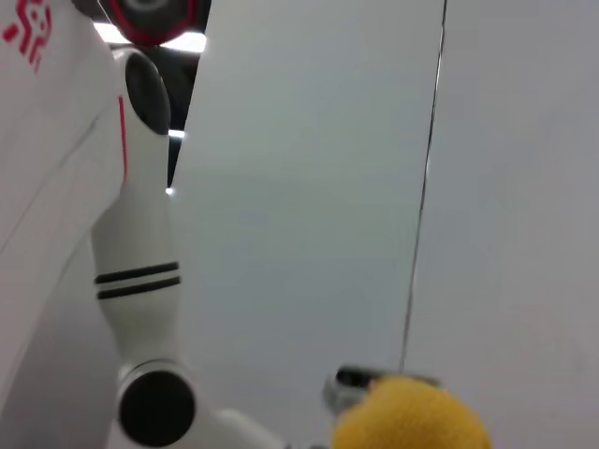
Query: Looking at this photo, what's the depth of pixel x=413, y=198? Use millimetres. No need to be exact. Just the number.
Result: 834
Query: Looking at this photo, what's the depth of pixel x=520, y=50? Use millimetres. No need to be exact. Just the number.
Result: 870
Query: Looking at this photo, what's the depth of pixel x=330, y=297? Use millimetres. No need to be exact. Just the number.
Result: 809
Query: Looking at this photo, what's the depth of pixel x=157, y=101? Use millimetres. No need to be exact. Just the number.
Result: 454
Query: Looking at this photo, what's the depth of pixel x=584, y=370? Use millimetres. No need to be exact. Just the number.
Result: 752
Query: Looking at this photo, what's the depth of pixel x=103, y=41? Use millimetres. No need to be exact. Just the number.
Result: 334
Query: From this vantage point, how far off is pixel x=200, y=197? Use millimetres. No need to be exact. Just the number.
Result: 864
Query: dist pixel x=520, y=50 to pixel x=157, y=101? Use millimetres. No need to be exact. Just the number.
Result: 631
